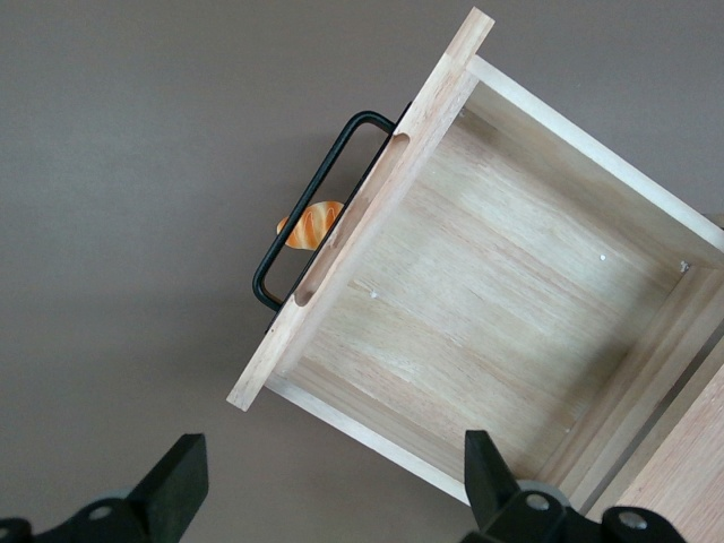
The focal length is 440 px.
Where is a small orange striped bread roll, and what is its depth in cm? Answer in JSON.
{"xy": [318, 217], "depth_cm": 55.5}
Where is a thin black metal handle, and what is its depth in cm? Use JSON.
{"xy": [365, 118], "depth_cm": 34.3}
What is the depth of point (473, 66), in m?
0.30
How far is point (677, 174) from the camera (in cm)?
59.0
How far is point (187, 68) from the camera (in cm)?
55.3
